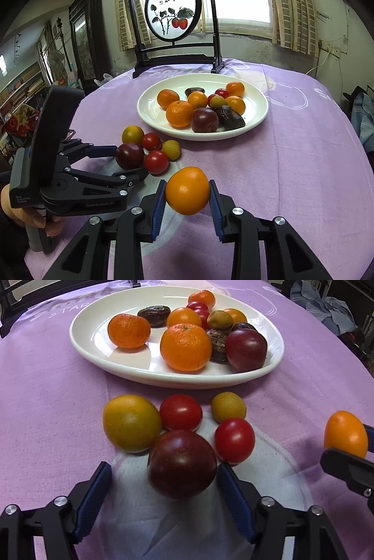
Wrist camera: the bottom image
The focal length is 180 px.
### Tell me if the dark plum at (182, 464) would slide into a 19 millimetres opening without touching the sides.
No.

